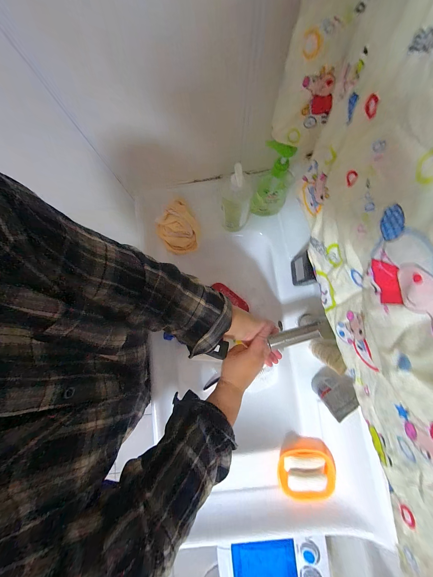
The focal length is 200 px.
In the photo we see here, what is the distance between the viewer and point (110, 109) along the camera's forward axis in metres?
0.352

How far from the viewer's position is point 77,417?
224 millimetres

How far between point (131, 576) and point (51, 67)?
2.031 feet

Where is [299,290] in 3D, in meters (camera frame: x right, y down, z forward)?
(0.222, 0.006, 0.527)

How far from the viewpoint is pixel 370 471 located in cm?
44.9

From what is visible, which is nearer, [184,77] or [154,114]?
[184,77]

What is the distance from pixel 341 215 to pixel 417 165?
73 mm

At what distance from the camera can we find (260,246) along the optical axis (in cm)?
55.7

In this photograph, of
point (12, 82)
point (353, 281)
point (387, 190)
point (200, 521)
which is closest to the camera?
point (387, 190)

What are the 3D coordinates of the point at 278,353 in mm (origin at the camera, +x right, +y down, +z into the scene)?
(158, 167, 507)

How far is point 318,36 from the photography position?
18.9 centimetres

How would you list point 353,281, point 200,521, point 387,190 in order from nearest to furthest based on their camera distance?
point 387,190
point 353,281
point 200,521

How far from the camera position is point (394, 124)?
13.2cm

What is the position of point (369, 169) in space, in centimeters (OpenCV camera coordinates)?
(12.1, -9.4, 15.7)

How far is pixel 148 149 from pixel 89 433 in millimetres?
525

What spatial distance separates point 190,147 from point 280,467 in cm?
76.0

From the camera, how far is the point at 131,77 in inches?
11.84

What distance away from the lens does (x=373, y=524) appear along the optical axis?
393 millimetres

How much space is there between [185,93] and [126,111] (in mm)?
114

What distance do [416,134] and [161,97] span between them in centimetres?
38.4

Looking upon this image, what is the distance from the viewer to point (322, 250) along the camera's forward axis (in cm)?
23.1

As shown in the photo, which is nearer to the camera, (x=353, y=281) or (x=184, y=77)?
(x=353, y=281)

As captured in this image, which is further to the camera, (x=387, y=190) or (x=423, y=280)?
(x=387, y=190)
